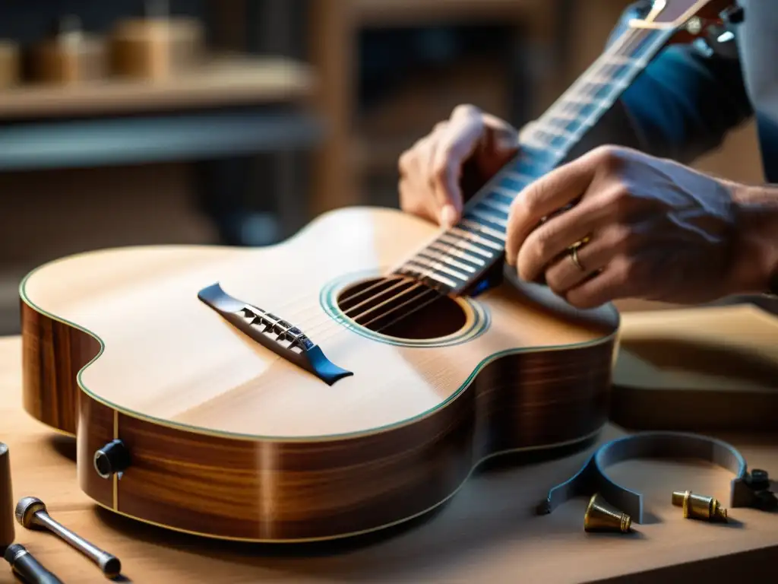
Determine whether the guitar fretboard or the guitar bridge is closer to the camera.
the guitar bridge
camera to the spot at (527, 234) distance pls
[m] Round it.
roughly 1.4 m
How far off is the spot at (462, 455) from whoever took this picture? [m] Round it.
roughly 1.3 m
